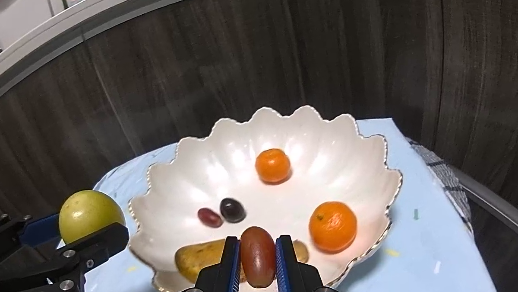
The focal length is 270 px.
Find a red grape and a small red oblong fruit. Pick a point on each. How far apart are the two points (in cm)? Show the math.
Red grape: pixel (209, 218), depth ≈ 29.9 cm
Small red oblong fruit: pixel (258, 257), depth ≈ 11.1 cm
Offset across the image ≈ 5.8 cm
Depth offset = 29.9 - 11.1 = 18.8 cm
Distance = √(offset across the image² + depth offset²) = √(5.8² + 18.8²) = 19.7 cm
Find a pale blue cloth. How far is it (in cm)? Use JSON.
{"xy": [439, 244], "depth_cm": 21.3}
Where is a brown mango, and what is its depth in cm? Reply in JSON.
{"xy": [201, 257], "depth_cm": 22.4}
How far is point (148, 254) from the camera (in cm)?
22.8
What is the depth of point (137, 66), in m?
0.46
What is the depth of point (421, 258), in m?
0.21
